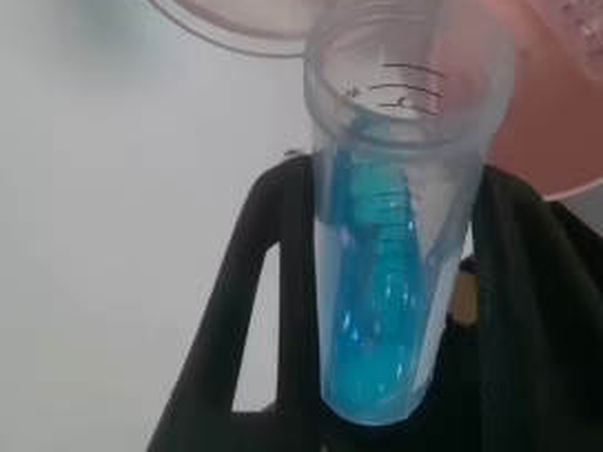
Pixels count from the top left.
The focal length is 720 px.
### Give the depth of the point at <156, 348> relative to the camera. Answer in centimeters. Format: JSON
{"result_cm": 32.8}

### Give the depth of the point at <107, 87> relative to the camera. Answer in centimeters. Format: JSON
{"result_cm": 23.8}

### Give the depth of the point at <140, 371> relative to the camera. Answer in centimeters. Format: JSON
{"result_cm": 33.3}

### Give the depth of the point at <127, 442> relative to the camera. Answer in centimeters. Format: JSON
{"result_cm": 36.3}

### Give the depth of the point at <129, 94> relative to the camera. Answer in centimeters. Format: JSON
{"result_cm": 24.3}

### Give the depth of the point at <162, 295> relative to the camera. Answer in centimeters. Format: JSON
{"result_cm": 31.0}

